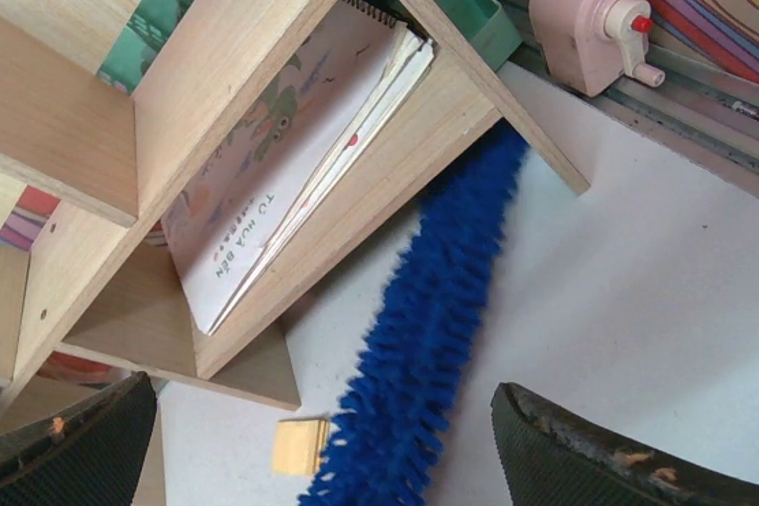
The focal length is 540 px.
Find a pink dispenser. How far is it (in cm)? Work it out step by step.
Position in the image: (590, 38)
Edges: (541, 50), (648, 32)
Apparent span = √((648 - 541)² + (50 - 32)²) = 109 px
Real span ≈ 7.9 cm
Depth = focal length · real span / apparent span = 540 · 7.9 / 109 = 39.1 cm
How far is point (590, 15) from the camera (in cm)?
36.6
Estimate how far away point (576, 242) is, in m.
0.389
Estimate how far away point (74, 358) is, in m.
0.870
